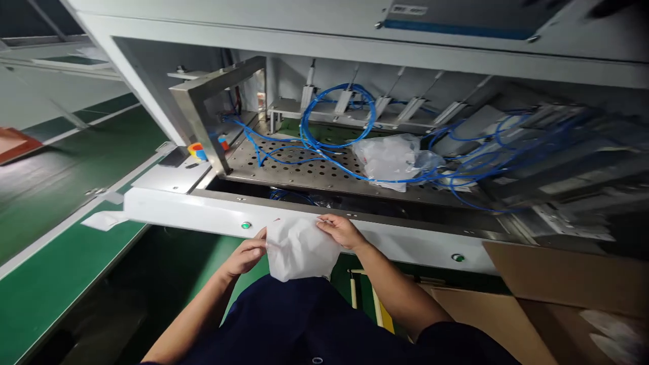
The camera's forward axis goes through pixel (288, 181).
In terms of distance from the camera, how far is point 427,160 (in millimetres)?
616

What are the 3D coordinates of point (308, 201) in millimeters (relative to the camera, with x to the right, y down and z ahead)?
(121, 165, 971)

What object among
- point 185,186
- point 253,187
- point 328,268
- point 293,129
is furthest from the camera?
point 253,187

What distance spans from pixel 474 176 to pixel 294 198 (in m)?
0.776

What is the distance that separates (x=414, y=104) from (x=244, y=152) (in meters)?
0.747

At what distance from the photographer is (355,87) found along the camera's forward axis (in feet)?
2.014

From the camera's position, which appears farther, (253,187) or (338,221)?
(253,187)

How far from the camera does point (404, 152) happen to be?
2.150 ft

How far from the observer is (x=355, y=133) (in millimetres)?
894

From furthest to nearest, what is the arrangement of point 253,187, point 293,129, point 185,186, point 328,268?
point 253,187 > point 293,129 > point 185,186 > point 328,268

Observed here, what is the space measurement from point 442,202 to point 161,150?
1.531 m

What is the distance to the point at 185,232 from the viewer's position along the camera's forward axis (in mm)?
1217

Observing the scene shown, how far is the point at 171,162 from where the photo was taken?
679mm

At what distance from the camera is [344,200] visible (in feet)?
3.119

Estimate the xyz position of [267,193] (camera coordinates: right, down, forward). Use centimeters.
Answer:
(-13.4, 10.8, 104.6)

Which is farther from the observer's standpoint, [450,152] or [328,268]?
[450,152]

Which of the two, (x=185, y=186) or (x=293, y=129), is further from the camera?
(x=293, y=129)

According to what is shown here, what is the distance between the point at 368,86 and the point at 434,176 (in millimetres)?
623

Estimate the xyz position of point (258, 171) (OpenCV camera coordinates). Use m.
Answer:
(-0.119, -0.056, 0.647)

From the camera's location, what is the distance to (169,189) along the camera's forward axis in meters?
0.596

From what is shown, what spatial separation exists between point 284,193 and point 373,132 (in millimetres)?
648

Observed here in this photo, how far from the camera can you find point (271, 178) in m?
0.626

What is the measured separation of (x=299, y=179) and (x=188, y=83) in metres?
0.473
